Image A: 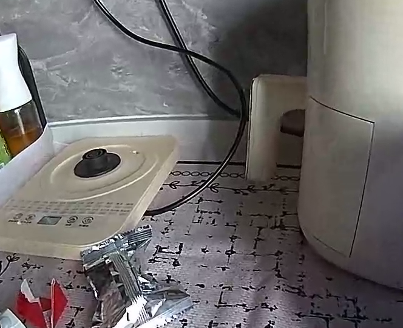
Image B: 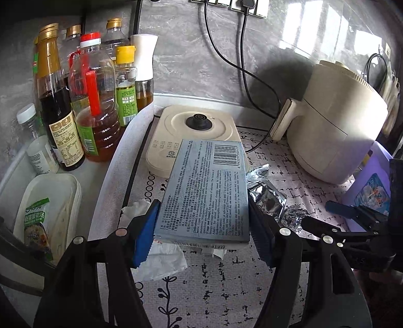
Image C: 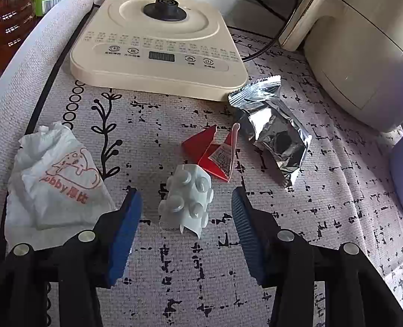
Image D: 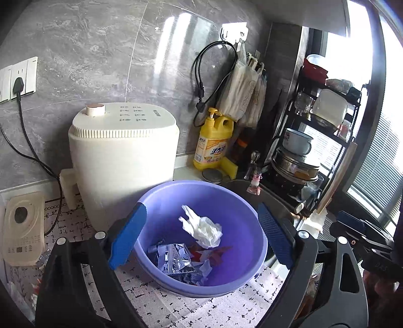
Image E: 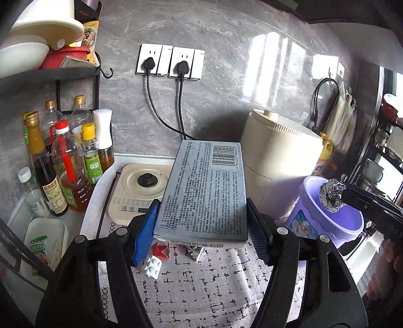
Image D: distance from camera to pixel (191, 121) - 549 millimeters
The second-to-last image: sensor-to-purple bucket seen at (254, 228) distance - 225 millimeters
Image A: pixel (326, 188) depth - 268 millimeters
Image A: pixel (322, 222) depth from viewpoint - 282 millimeters
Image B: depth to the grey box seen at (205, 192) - 115 millimeters
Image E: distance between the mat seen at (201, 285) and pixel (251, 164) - 282 millimeters
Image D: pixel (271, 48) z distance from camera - 554 millimeters
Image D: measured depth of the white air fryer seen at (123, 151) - 194 millimeters
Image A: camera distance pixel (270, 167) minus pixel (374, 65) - 172 millimeters
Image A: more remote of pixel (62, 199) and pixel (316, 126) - pixel (62, 199)
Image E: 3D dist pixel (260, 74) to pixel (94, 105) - 507 millimeters
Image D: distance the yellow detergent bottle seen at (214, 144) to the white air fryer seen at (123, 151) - 411 millimeters
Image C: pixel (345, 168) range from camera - 227 millimeters
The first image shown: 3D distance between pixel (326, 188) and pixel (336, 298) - 86 millimeters
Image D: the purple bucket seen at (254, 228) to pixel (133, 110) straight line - 311 millimeters
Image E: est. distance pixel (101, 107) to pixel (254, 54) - 488 millimeters
